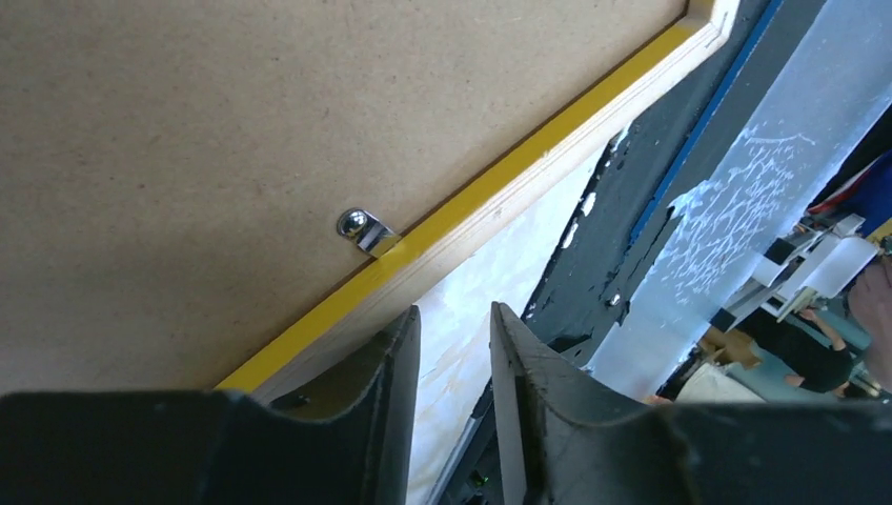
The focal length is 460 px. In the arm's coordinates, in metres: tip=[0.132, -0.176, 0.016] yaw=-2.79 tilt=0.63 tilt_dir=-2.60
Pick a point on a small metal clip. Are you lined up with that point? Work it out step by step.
Small metal clip: pixel (363, 230)
Going straight down, the gripper lands at: (430, 286)
Offset right in the picture ≈ -0.024 m
Offset up in the picture ≈ 0.043 m
Picture right, in the arm's axes = (cos(yaw), sin(yaw)) = (cos(-2.79), sin(-2.79)) = (-0.939, -0.344)
Picture up, in the arm's axes = (-sin(yaw), cos(yaw)) = (0.344, -0.939)
Move = offset right * picture right + offset up * picture up = -0.024 * (-0.939, -0.344) + 0.043 * (0.344, -0.939) = (0.037, -0.032) m
Target = tip + move = (0.132, -0.176) + (0.037, -0.032) = (0.169, -0.208) m
Distance to move = sqrt(0.037^2 + (-0.032)^2) = 0.049 m
Lined up (within 0.02 m)? 0.049 >= 0.02, so no
